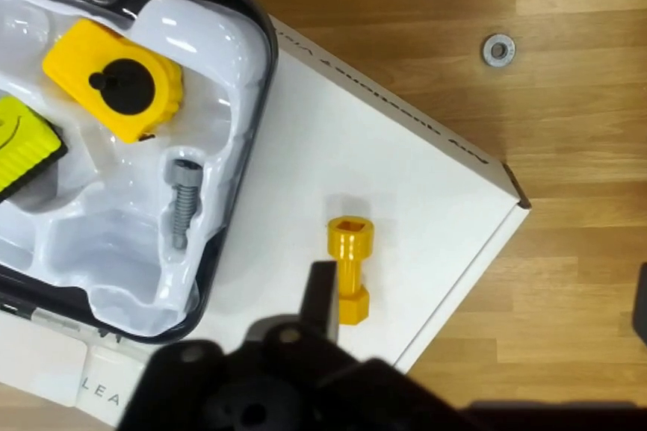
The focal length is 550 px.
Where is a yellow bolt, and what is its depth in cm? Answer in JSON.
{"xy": [348, 229], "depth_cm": 35.8}
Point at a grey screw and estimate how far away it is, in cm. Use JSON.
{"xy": [186, 171], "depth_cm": 29.5}
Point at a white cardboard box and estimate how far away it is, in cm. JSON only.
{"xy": [355, 156], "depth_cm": 34.6}
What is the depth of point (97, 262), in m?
0.340
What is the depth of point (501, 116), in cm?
43.8
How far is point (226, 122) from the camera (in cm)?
30.9
